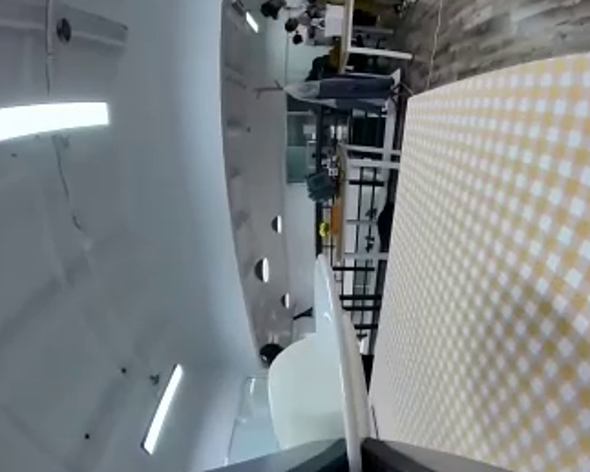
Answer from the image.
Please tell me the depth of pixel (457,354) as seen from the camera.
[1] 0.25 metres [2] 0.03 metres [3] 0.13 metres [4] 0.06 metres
[1] 0.25 metres

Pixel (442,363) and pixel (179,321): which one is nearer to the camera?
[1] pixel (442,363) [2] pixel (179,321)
[1] pixel (442,363)

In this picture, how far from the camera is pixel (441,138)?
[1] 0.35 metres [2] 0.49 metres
[1] 0.35 metres

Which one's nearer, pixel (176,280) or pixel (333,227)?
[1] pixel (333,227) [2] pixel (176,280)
[1] pixel (333,227)

